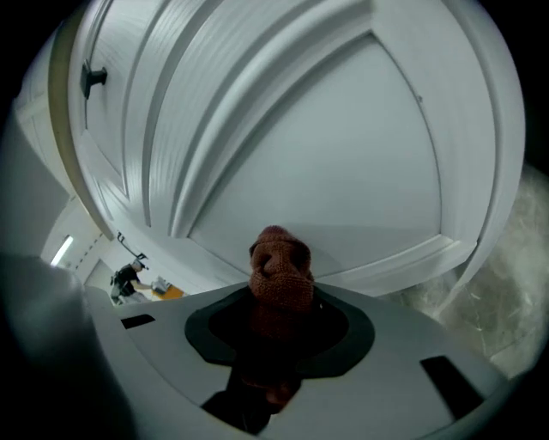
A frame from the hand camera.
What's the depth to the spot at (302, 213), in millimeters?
~74 mm
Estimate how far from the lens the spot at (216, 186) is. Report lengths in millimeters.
~71 mm
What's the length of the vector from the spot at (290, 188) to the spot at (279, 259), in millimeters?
~46 mm
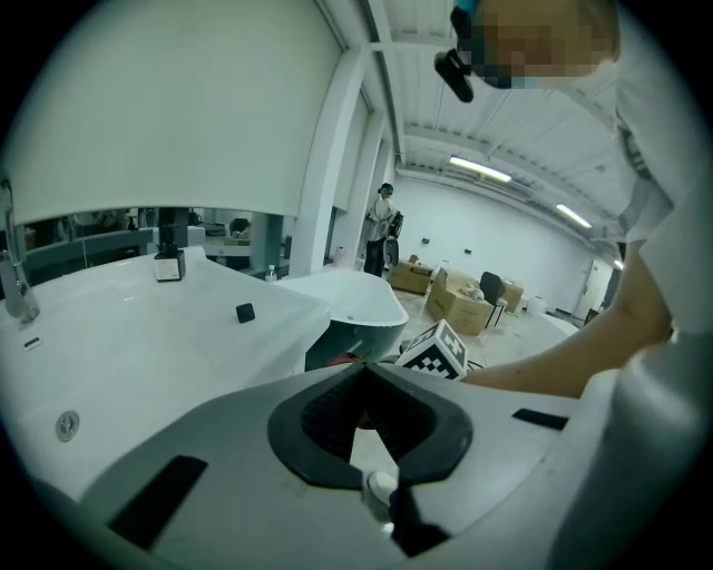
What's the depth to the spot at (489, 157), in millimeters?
~1891 mm
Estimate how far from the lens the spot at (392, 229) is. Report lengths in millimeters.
~2265 mm
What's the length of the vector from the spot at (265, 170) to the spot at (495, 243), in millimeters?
~4769 mm
